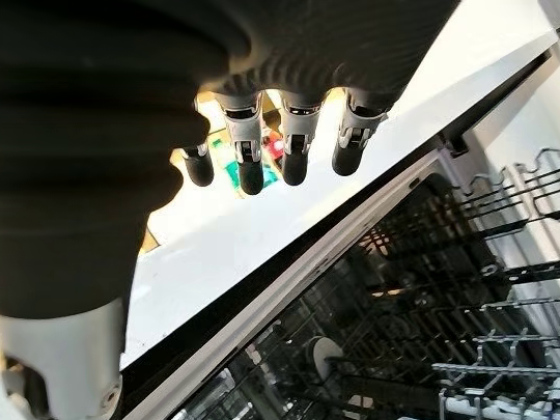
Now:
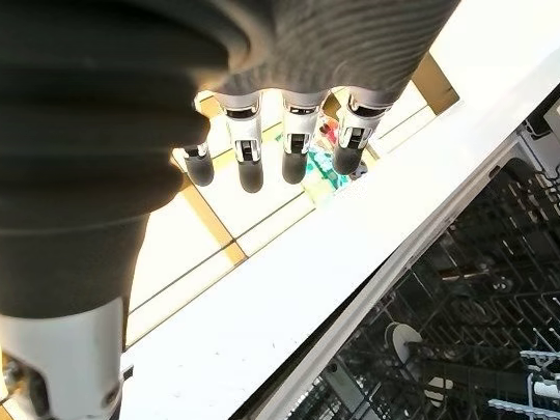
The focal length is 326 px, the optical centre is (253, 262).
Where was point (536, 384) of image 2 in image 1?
[448, 399]
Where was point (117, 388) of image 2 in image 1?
on the gripper
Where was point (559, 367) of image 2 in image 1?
[470, 381]
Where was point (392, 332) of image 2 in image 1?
[313, 346]
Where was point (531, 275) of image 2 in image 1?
[449, 291]
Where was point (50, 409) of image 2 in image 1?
on the gripper
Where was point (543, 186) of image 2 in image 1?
[459, 201]
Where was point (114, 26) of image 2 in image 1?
on the gripper
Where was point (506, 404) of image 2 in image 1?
out of view
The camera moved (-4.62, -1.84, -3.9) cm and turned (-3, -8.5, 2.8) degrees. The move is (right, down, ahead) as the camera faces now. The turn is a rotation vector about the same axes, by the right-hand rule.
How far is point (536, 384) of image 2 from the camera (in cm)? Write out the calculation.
Match in image 1: (448, 399)
Lens distortion: small
Corrected for the turn = (448, 399) rotated by (3, 8.5, -2.8) degrees = (522, 381)
Shift in x = 522 − 536 = -14 px
Pixels from centre = 522 − 253 = 269 px
Depth = (focal length × move right − pixels from centre × move ahead) ÷ shift = (326 × (-4.62) − 269 × (-3.9)) ÷ (-14) = (-1506.12 − (-1049.1)) ÷ (-14) = -457.02 ÷ (-14) = 32.6 cm
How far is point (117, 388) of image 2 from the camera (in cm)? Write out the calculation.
Match in image 1: it moves with the camera, so can't triangulate
Estimated depth ≈ 8.0 cm
